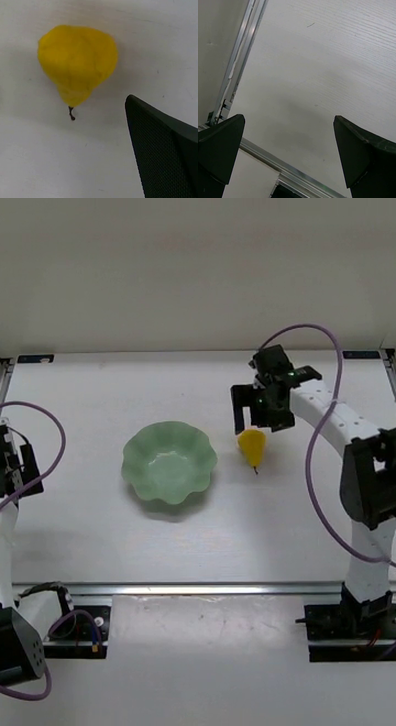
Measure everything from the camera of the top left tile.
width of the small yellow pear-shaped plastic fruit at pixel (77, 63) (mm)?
59
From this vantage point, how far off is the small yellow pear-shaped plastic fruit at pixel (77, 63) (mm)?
163
